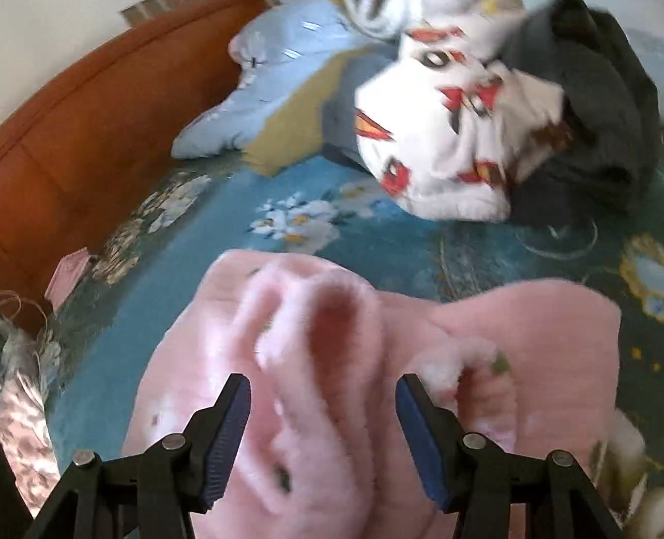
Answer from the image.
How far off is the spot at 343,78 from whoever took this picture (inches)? Depth: 12.0 in.
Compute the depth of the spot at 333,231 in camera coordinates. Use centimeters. The spot at 333,231 sits about 34.7 cm away.
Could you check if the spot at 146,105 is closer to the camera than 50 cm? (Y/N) N.
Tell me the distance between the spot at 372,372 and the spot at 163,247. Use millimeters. approx 551 mm
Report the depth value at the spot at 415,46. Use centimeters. Approximately 21.3 cm.
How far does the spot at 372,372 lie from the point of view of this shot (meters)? The spot at 372,372 sits about 0.138 m away.
